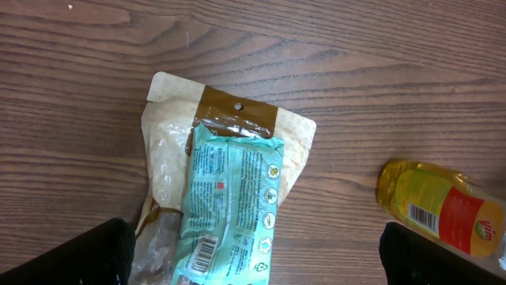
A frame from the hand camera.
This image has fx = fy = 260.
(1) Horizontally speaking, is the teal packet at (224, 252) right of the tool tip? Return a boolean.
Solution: False
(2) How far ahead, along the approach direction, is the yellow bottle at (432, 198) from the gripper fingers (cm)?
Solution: 10.5cm
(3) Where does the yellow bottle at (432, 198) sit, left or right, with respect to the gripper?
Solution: Right
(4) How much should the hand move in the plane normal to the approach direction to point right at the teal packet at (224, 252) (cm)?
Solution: Left: 2.2cm; down: 9.0cm
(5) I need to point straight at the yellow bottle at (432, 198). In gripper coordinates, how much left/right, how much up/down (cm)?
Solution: Right: 15.4cm; down: 6.6cm
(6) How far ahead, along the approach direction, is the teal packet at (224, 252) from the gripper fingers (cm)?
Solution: 7.0cm
